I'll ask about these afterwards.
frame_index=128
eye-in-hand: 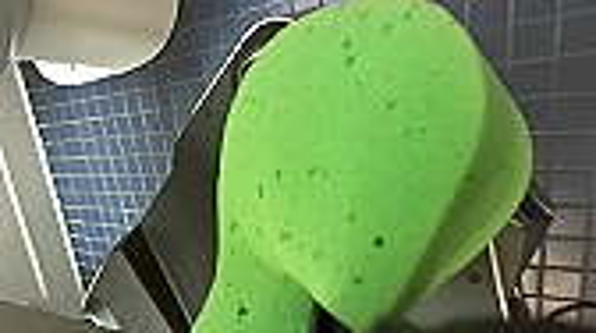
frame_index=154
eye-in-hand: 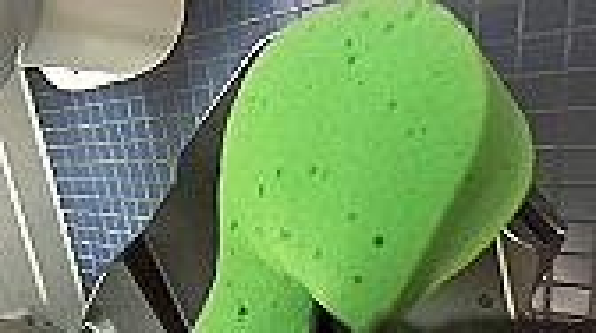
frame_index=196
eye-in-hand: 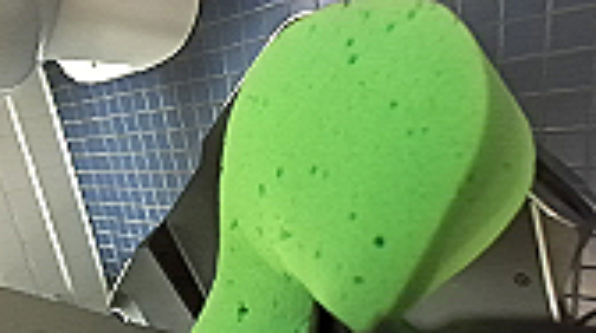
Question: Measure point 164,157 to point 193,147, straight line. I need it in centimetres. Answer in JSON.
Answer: {"value_cm": 10.9}

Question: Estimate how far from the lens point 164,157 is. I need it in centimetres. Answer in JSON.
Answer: {"value_cm": 79.3}

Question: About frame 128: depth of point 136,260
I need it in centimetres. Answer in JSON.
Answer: {"value_cm": 46.8}

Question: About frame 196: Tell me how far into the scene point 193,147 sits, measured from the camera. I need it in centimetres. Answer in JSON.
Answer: {"value_cm": 73.7}

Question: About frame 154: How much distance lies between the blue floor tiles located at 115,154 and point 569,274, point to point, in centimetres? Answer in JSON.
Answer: {"value_cm": 97.9}

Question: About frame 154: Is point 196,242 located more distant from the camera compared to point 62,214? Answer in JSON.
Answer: {"value": false}

